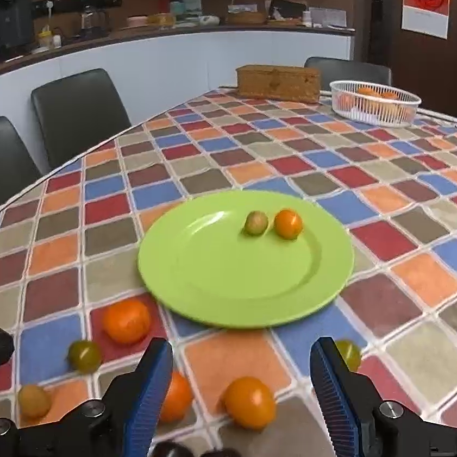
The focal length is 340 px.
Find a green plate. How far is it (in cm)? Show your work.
Pixel: (215, 282)
Opposite edges: (137, 255), (354, 263)
Span in the image = sqrt((354 - 137)**2 + (263 - 255)**2) = 217 px
Real span ~ 21.5 cm
Depth = focal length * real span / span in the image = 340 * 21.5 / 217 = 33.7 cm
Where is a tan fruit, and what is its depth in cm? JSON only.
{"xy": [34, 400], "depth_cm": 19.7}
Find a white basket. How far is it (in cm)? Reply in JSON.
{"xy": [375, 101], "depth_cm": 72.9}
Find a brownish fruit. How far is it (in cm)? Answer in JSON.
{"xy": [256, 224], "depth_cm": 36.1}
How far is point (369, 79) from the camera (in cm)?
110.6
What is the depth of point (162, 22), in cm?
173.9
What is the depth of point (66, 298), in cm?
30.7
